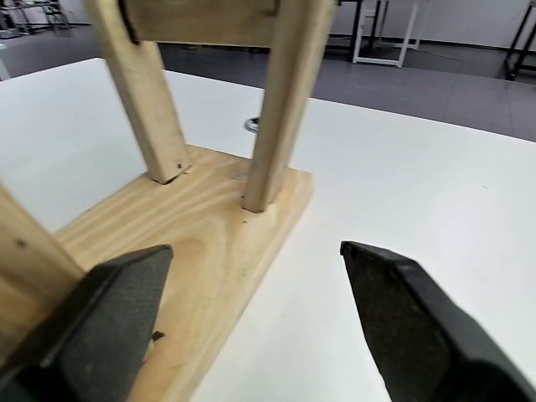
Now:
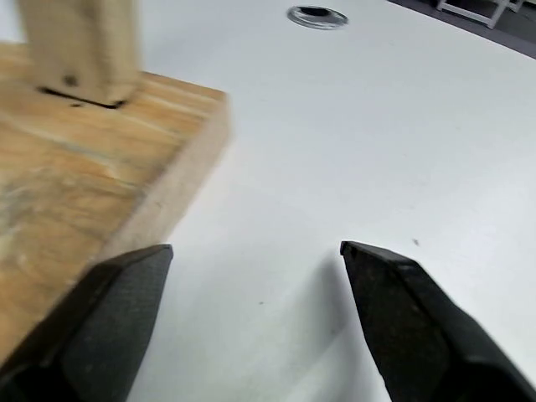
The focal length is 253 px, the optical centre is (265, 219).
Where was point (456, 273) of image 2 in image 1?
hidden
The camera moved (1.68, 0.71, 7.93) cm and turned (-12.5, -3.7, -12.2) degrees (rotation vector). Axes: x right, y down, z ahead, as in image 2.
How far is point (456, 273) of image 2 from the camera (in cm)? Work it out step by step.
Match in image 1: hidden, so can't triangulate
Depth ≈ 11.5 cm
